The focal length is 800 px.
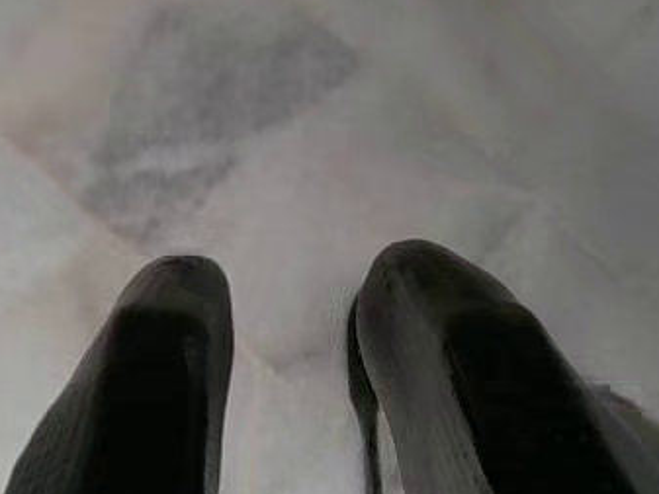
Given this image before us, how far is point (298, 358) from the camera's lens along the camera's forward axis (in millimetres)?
673

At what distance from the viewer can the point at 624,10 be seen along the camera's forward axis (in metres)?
0.692

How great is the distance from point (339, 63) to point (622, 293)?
0.990 feet

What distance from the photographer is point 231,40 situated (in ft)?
2.238

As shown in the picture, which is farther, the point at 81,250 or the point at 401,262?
the point at 81,250

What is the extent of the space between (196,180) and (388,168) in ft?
0.535

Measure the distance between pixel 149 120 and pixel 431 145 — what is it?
0.793 feet

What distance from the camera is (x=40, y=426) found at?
0.070 metres

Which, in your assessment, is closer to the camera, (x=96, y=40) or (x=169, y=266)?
(x=169, y=266)

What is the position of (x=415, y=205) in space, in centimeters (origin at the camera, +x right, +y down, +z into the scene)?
(7.1, -3.5, 68.0)

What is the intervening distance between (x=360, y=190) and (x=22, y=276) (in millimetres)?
303

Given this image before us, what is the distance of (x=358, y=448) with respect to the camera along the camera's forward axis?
26.44 inches

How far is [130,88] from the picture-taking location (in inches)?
26.77

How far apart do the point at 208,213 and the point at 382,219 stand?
14.7cm

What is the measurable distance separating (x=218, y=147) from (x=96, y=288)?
0.161 meters

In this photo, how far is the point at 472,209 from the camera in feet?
2.234

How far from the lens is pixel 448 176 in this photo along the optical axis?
2.235 feet

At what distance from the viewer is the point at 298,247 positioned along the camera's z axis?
0.677 meters

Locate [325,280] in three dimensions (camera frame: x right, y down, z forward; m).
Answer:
(-0.004, 0.028, 0.676)

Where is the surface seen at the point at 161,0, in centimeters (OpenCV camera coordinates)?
(-14.8, -21.7, 68.3)

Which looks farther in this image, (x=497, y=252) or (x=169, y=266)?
(x=497, y=252)
